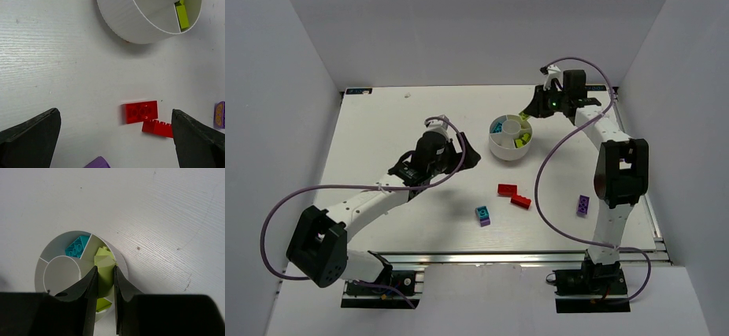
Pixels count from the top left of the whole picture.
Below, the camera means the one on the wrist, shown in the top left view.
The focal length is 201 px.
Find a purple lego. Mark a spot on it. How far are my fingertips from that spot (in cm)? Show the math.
Where the fingertips would meet: pixel (114, 113), depth ≈ 14.9 cm
Purple lego: pixel (222, 114), depth ≈ 45.6 cm
Forward = object depth − fingertip depth = 45.6 − 14.9 = 30.7 cm
Right of the fingertips ≈ 23.5 cm
Down from the fingertips ≈ 3.8 cm
Distance = √(forward² + right² + down²) = √(30.7² + 23.5² + 3.8²) = 38.8 cm
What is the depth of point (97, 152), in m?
0.306
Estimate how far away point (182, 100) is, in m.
0.414
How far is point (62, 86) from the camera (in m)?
0.280
